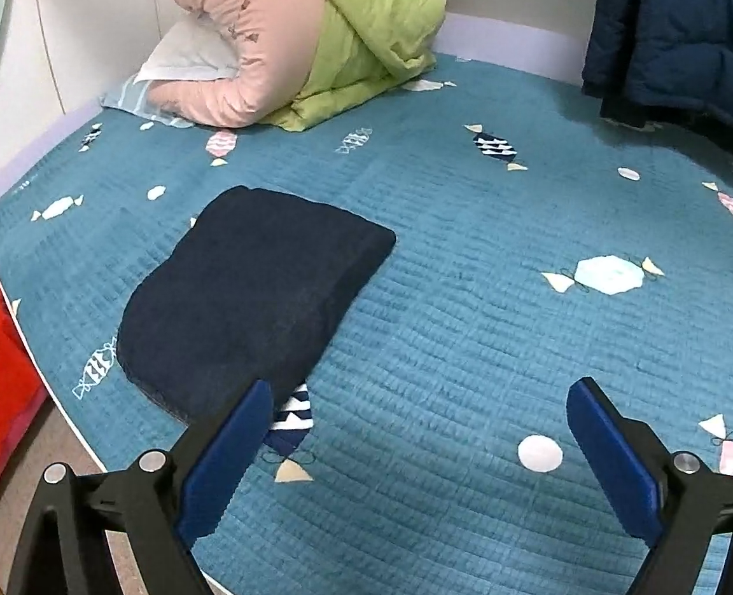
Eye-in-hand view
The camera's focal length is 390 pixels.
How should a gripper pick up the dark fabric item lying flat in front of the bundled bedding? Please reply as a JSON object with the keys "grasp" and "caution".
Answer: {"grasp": "Pinch the item at one edge, closing the fingers around its full thickness, and lift slowly.", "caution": "Avoid catching the quilted cover underneath, and keep the item level so that it does not unfold."}
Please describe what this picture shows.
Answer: The picture shows a robot gripper's two open fingers above a patterned quilted surface on which a dark, folded-looking fabric item lies, with bundled bedding and a dark padded garment in the background.
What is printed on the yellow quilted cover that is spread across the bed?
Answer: The quilted cover is teal rather than yellow, and it is printed with wrapped-candy shapes and pale spots.
Which is farther away in this picture, the teal bed cover seen at (483, 321) or the surface at (434, 110)?
Answer: Probably the surface at (434, 110).
